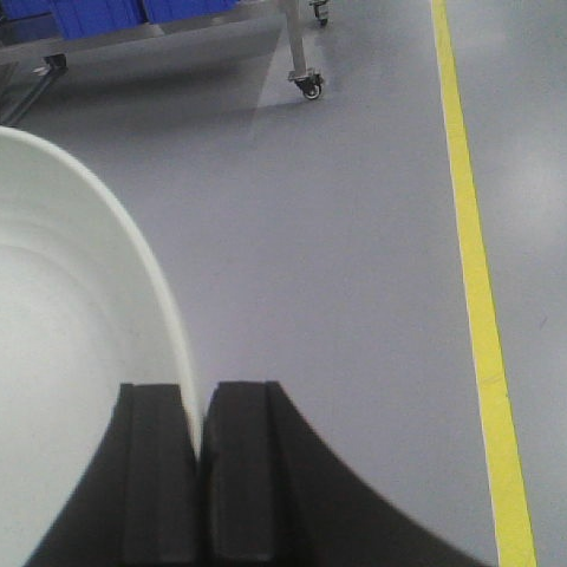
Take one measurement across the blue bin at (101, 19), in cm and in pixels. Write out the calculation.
True span: about 32.2 cm
Opposite edges: (56, 19), (143, 19)
Apparent span = 143 - 56 = 87 px
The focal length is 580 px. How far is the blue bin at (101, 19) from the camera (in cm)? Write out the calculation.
Distance = focal length * true span / apparent span = 580 * 32.2 / 87 = 214.7 cm
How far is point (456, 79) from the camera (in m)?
1.94
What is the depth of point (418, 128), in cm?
181.5
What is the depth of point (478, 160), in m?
1.64
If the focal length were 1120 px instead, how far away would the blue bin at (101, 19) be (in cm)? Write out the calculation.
Distance = focal length * true span / apparent span = 1120 * 32.2 / 87 = 414.5 cm
